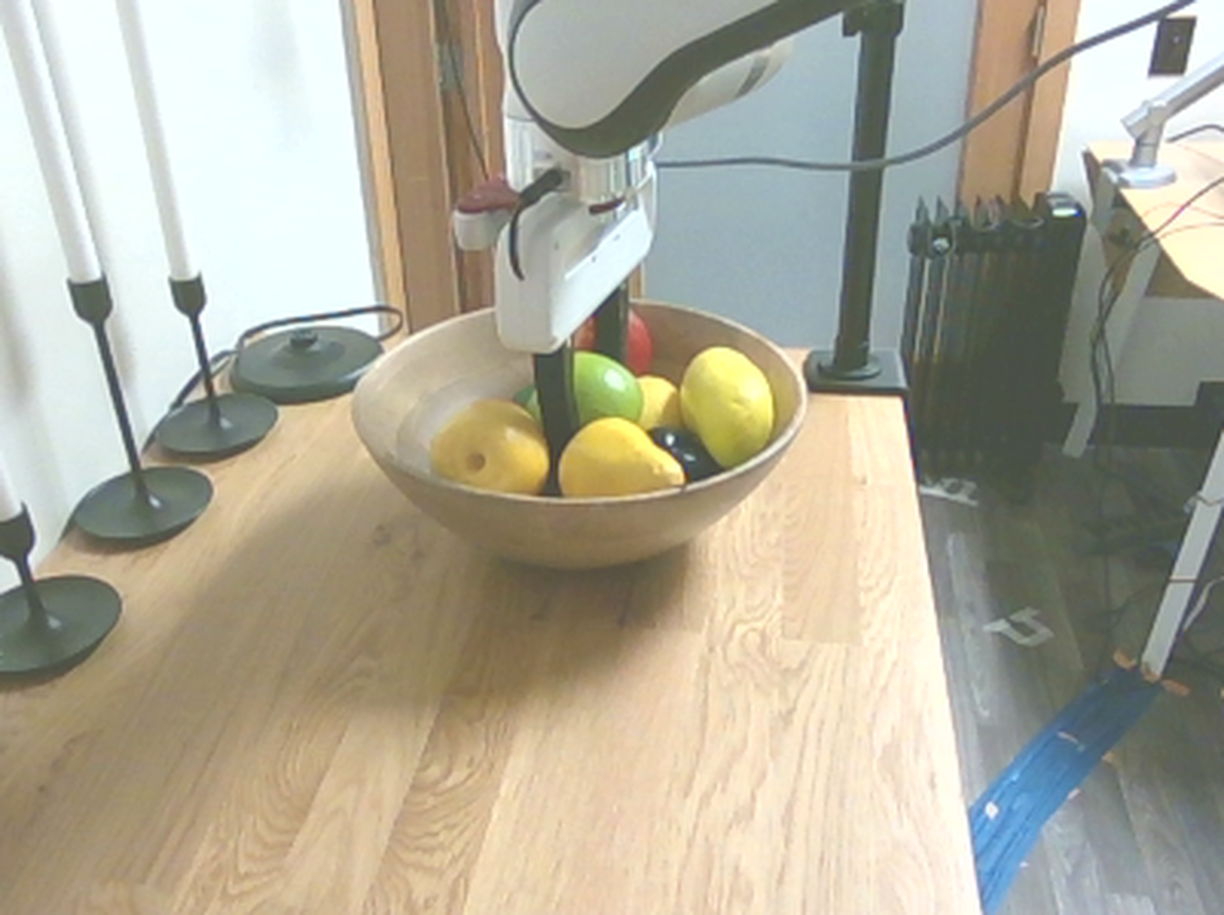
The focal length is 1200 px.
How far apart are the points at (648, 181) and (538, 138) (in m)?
0.139
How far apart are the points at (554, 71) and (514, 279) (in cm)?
14.6
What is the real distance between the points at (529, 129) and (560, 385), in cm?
16.0
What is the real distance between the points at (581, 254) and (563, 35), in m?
0.188
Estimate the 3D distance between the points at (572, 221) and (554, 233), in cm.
2.7
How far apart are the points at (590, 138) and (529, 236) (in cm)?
10.4
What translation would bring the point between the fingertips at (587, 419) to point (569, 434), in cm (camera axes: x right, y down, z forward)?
-1.6, 1.1, -4.8
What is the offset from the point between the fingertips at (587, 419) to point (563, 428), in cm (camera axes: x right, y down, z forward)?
-2.0, 0.7, -5.0
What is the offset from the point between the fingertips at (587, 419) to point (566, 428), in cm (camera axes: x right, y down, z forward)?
-1.8, 0.7, -5.1
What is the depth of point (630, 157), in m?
0.720
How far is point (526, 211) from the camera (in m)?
0.686
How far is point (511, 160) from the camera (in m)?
0.733
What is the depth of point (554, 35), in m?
0.569
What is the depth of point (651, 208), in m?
0.840
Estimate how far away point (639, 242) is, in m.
0.831
